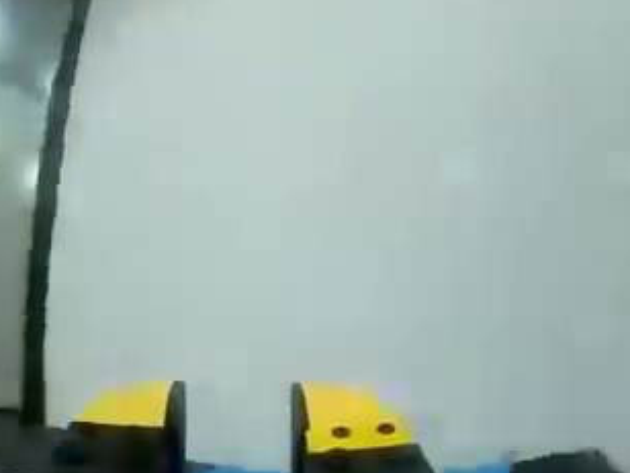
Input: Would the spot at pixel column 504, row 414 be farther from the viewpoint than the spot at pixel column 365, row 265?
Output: no
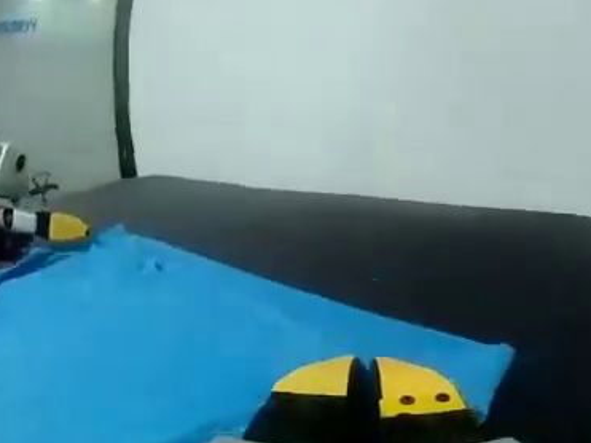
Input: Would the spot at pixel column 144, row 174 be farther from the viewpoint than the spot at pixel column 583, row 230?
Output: yes
